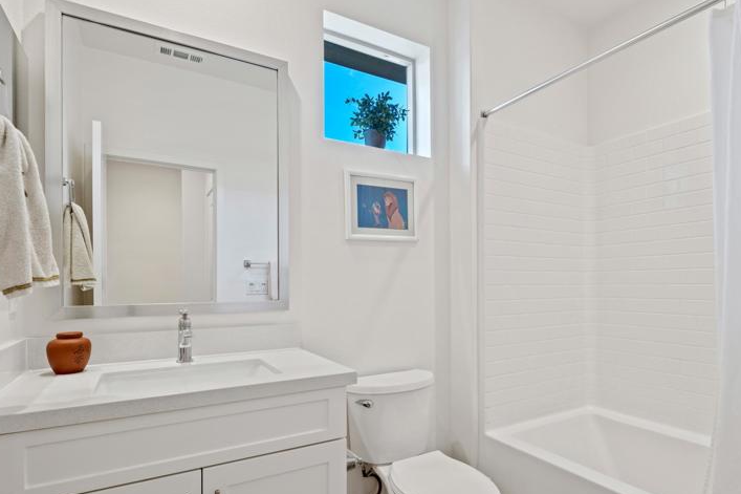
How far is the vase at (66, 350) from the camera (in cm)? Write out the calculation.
Endpoints: (45, 351), (91, 351)
Physical size ≈ 14.3 cm
Size in pixels = 91 - 45 = 46 px
Focal length ≈ 420 px
Depth = focal length · physical size / size in pixels = 420 · 14.3 / 46 = 130.6 cm
